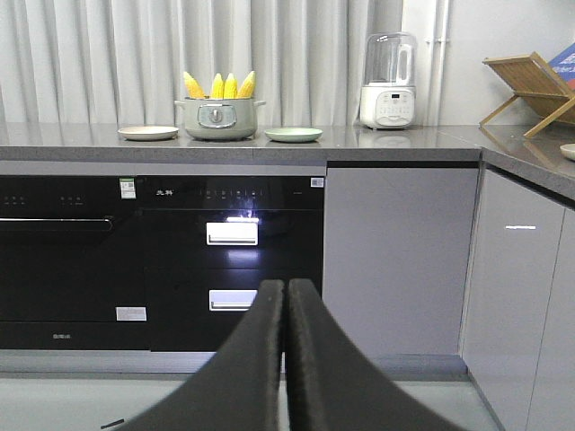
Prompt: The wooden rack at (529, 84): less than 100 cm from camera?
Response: no

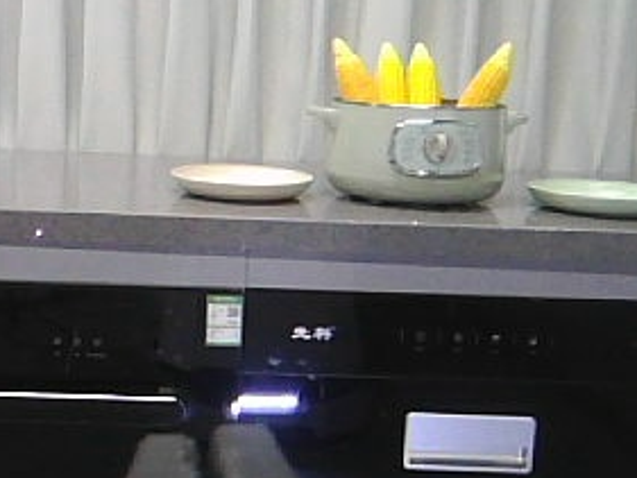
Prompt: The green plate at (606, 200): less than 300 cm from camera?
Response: yes

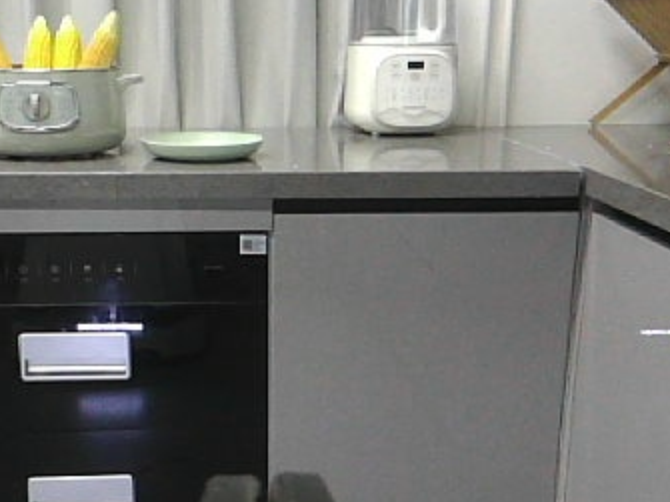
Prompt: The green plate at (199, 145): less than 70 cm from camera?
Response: no

